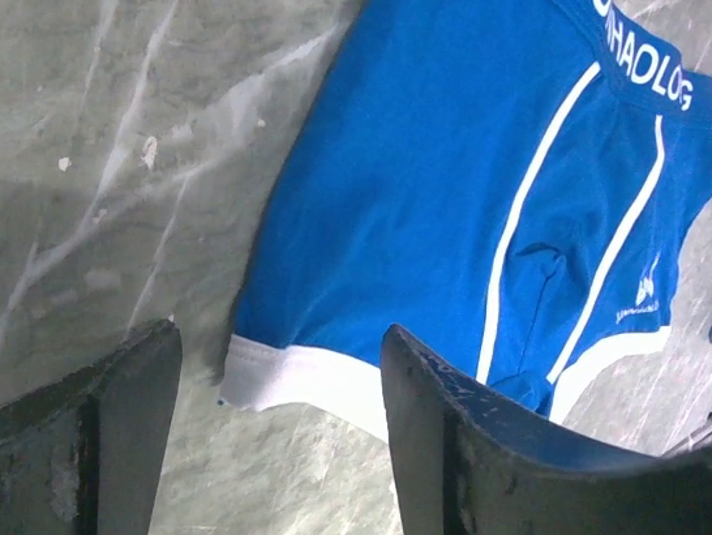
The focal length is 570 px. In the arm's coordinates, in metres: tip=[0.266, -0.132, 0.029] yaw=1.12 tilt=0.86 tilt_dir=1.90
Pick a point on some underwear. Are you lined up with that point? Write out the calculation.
Underwear: pixel (518, 146)
Going straight down, the gripper lands at: (241, 310)
Offset right in the picture ≈ 0.113 m
Offset up in the picture ≈ 0.040 m
Picture right, in the arm's axes = (cos(yaw), sin(yaw)) = (cos(1.12), sin(1.12)) = (0.436, 0.900)
Picture up, in the arm's axes = (-sin(yaw), cos(yaw)) = (-0.900, 0.436)
Move = offset right · picture right + offset up · picture up = 0.113 · (0.436, 0.900) + 0.040 · (-0.900, 0.436) = (0.013, 0.119) m
Target = tip + move = (0.266, -0.132) + (0.013, 0.119) = (0.279, -0.013) m
Distance to move = √(0.013² + 0.119²) = 0.120 m
Lined up (within 0.02 m)? 0.120 ≥ 0.02, so no
